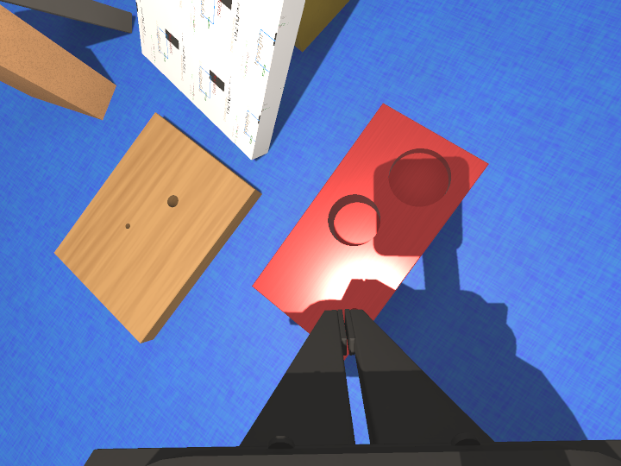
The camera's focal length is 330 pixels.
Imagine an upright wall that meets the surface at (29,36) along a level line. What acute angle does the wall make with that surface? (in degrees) 0
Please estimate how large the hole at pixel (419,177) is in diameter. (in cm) 3.5
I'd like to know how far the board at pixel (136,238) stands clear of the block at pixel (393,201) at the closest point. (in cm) 4.8
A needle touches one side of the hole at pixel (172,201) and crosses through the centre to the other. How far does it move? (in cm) 1.0
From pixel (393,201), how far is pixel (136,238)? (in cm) 19.8
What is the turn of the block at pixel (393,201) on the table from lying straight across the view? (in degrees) 53
